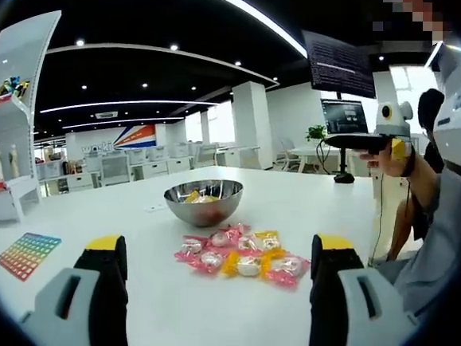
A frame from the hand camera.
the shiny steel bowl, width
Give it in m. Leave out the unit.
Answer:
0.158
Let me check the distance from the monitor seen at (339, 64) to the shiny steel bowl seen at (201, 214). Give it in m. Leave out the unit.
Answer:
1.044
